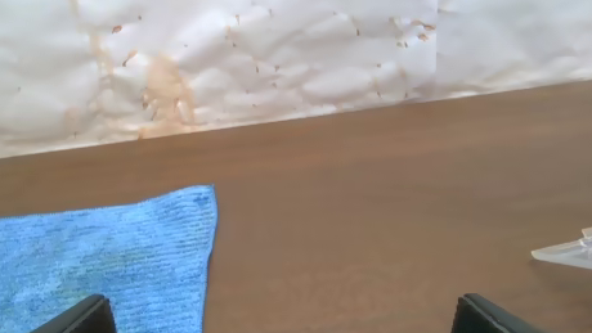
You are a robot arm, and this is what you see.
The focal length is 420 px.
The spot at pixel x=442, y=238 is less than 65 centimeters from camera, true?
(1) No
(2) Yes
2
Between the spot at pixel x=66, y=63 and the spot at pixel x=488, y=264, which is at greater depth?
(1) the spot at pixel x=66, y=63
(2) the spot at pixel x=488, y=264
1
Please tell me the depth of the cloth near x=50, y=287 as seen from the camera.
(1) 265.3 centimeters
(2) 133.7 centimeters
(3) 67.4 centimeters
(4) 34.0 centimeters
4
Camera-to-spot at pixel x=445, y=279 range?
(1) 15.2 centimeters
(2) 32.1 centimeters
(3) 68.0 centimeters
2
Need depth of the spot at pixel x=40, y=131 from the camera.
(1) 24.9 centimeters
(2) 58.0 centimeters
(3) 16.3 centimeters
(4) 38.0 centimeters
2
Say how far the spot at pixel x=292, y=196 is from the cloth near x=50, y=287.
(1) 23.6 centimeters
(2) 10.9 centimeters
1
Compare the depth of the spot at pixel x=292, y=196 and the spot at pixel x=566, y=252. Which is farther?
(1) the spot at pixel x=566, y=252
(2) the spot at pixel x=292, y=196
2
